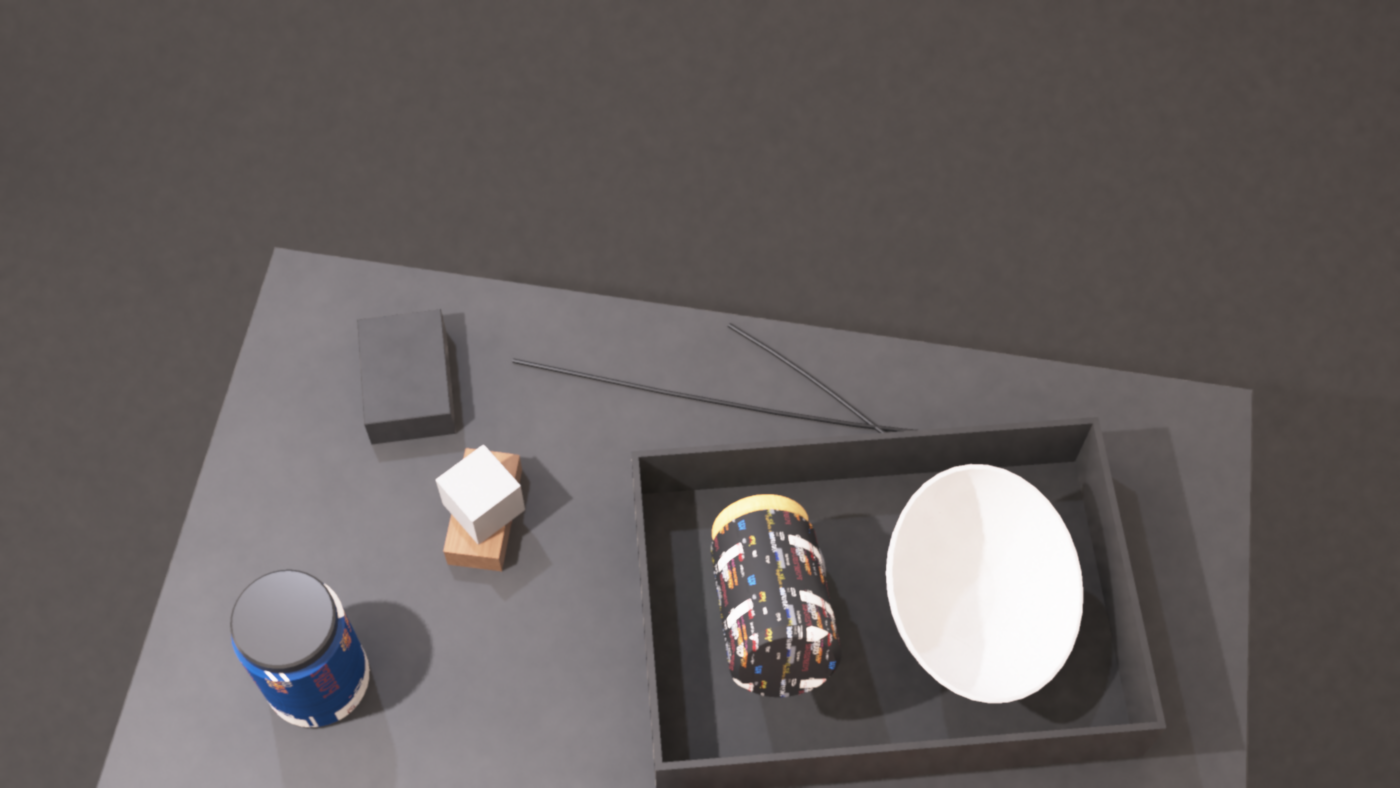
Operator: From where this photo was taken, how far away is the block @ (481, 494) in meters? Return JSON.
Robot: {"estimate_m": 1.36}
Operator: does the bowl @ (985, 583) sit further than 1.8 m away from the lens
Return JSON.
Robot: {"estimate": false}
Operator: I'd like the distance from the camera to the jar @ (773, 597). Use meters. Return JSON.
Robot: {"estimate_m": 1.24}
Operator: In this picture, how far from the camera is the spot at (742, 595) in meters? Return JSON.
Robot: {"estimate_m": 1.26}
